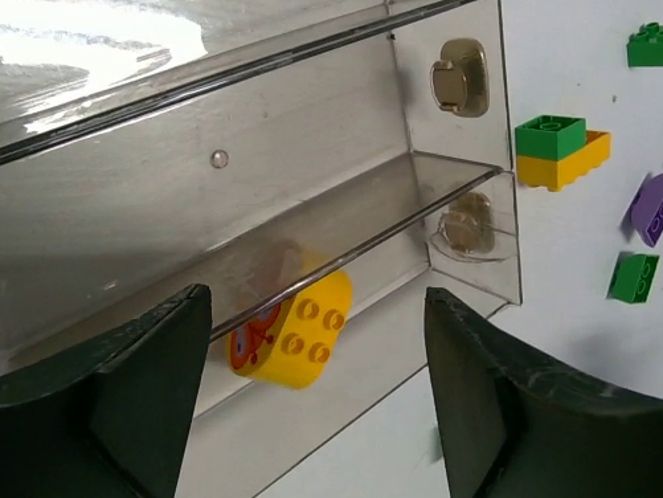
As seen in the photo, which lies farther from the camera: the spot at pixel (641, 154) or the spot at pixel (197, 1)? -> spot at pixel (641, 154)
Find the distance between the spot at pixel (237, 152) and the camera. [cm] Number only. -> 23.3
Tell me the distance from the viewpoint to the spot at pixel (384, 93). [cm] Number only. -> 27.1
